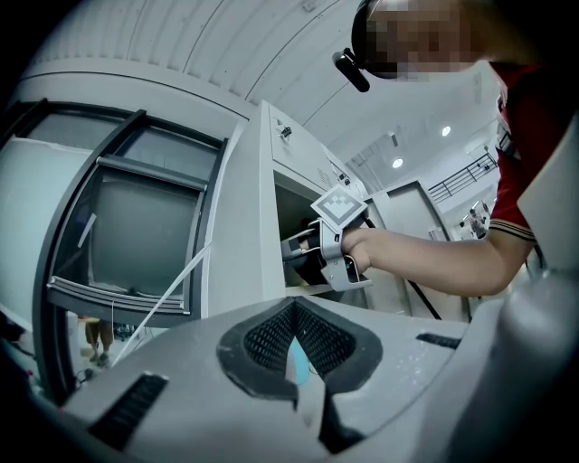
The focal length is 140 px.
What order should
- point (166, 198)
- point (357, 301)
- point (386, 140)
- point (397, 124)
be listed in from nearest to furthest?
point (357, 301)
point (166, 198)
point (397, 124)
point (386, 140)

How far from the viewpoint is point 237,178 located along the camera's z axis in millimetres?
345

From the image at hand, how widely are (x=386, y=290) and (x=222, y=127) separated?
5.545 ft

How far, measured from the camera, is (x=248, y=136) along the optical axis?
393 millimetres

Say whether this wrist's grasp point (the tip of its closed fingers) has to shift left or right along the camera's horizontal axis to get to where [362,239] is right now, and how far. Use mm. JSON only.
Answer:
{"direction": "right", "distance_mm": 98}

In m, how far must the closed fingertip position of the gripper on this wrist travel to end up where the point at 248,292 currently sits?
0.092

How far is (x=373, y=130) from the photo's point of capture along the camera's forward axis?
1.369 m

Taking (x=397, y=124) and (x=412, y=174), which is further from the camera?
(x=412, y=174)

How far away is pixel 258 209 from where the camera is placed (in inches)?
7.55

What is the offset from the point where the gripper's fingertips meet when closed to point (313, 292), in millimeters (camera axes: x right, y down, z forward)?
(37, 72, 149)

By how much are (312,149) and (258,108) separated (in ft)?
0.904

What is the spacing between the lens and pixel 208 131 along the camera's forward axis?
107.6 cm

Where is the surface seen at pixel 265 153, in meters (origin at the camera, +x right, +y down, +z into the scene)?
(-0.053, -0.161, 0.259)

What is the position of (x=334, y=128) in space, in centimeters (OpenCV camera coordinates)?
(58.1, -136.7, 153.8)

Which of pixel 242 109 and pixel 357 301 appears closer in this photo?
pixel 357 301

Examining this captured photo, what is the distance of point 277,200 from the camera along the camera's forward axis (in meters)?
0.337

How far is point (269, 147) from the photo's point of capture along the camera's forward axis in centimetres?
27.8

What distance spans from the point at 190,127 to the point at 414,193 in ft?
5.791

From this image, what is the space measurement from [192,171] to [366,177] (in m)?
5.882

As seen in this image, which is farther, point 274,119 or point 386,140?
point 386,140

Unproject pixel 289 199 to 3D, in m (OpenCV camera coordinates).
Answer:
(-0.005, -0.080, 0.343)

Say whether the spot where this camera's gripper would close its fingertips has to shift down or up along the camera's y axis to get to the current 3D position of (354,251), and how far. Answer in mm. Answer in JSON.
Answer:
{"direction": "up", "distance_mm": 22}

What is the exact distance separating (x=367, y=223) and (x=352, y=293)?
22.0cm

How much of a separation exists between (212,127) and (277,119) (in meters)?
1.164

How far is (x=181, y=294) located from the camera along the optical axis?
0.605 metres

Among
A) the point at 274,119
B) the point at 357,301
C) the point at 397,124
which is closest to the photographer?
the point at 357,301

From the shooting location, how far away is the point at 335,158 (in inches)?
26.83
